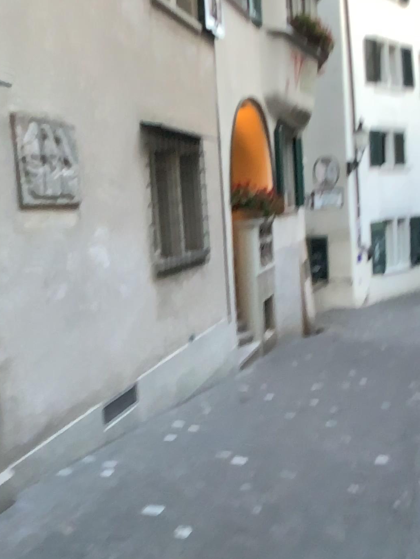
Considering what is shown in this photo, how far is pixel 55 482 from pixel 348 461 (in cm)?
217

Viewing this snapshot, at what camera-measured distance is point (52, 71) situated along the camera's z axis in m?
4.49

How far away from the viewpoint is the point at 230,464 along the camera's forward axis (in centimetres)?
478

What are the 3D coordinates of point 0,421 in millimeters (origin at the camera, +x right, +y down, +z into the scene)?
(-1295, 883, 3917)

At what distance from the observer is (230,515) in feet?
12.5

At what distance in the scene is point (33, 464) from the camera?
433cm

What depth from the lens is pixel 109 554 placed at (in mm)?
3197

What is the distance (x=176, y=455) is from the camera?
495 centimetres

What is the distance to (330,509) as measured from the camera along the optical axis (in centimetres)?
396

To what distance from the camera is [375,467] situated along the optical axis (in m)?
4.75

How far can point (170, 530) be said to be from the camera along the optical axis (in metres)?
3.53

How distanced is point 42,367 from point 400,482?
2568mm

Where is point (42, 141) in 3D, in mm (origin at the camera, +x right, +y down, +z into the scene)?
(-1159, -962, 4385)

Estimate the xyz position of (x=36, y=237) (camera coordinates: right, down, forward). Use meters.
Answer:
(-1.17, -0.28, 4.29)
